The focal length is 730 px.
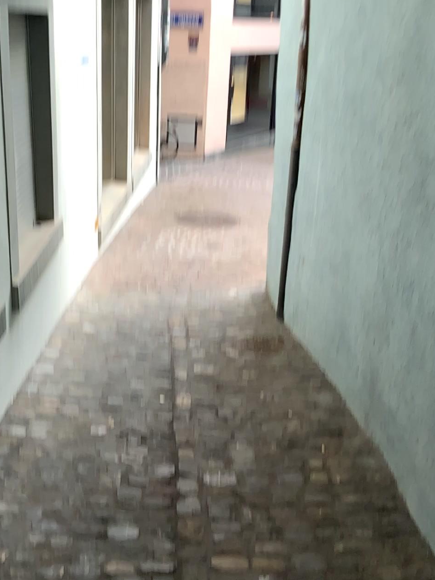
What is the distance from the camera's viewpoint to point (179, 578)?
2.32 metres

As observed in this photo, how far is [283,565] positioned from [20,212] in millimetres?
2107

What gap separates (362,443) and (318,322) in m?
0.92

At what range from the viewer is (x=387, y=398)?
305cm

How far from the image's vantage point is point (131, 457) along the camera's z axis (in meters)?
3.00

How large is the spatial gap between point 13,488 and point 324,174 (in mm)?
2238

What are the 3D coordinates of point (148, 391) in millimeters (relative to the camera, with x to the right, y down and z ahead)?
(-340, 501, 3611)

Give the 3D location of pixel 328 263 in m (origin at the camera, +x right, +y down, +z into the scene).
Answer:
(0.58, -0.14, 3.87)

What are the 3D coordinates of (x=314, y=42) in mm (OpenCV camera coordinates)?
(519, -1326, 3938)

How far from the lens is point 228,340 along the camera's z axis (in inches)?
168

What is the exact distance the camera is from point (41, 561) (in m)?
2.33

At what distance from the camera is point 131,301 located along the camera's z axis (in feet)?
15.5

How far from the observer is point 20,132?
3.67m

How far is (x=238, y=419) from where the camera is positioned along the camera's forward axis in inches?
134

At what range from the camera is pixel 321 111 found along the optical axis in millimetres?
3864
